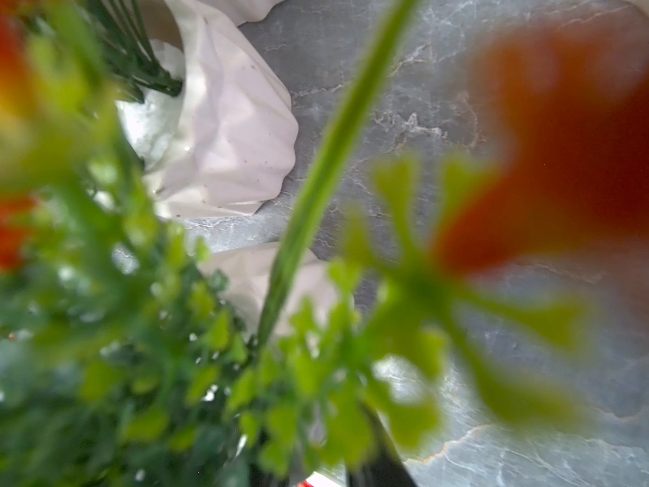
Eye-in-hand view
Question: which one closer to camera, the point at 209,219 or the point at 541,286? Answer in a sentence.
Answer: Between the point at 209,219 and the point at 541,286, the one closer to the camera is the point at 541,286.

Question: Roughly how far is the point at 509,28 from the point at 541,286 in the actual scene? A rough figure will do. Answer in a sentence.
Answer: Taking depth into account, the point at 509,28 and the point at 541,286 are 12 centimetres apart.

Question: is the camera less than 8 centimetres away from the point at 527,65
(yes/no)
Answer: no

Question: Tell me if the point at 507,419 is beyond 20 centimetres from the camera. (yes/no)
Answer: no

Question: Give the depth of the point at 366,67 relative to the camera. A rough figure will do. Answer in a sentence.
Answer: The point at 366,67 is at a depth of 15 centimetres.

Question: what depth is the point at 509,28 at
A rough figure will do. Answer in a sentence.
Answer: The point at 509,28 appears at a camera distance of 13 centimetres.

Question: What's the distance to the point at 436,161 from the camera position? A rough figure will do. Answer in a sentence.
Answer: The point at 436,161 is at a depth of 14 centimetres.

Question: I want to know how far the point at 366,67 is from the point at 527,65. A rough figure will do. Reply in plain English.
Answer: Straight-line distance, the point at 366,67 to the point at 527,65: 8 centimetres.

